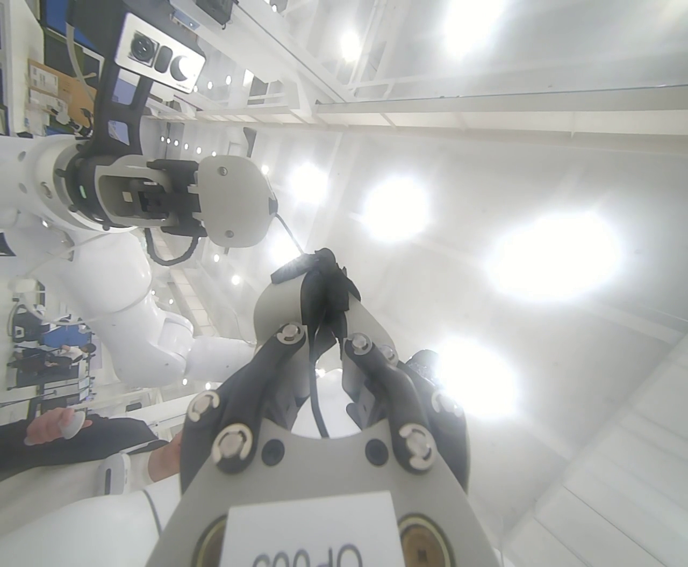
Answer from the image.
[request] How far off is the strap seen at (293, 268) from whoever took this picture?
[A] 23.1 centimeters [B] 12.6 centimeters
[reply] [B] 12.6 centimeters
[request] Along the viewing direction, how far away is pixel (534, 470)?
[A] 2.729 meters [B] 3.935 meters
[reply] [B] 3.935 meters
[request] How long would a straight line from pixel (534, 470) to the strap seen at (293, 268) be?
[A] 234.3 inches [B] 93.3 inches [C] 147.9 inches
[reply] [A] 234.3 inches
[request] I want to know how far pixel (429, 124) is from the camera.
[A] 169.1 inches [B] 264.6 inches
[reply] [A] 169.1 inches
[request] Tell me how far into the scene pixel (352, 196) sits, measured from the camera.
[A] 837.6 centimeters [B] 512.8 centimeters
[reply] [B] 512.8 centimeters
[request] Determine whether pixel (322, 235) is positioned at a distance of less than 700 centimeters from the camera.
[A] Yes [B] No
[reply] [A] Yes
